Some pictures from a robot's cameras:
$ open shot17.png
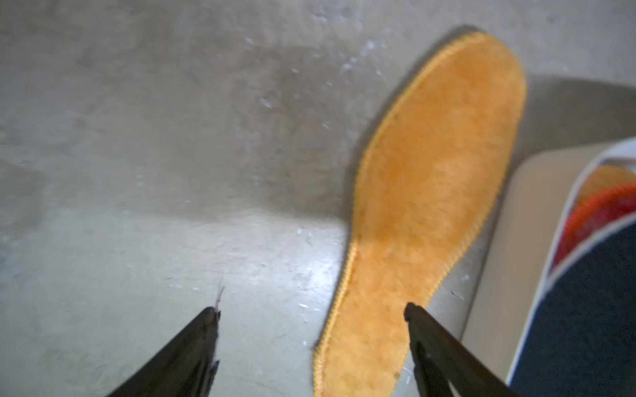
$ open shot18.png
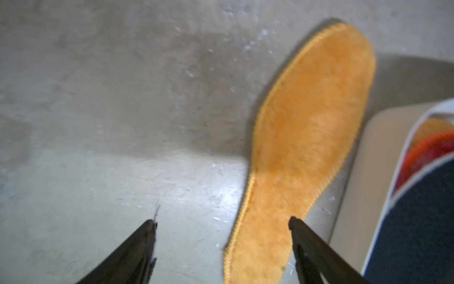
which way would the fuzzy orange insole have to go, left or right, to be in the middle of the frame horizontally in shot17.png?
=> left
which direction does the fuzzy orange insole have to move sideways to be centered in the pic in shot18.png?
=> left
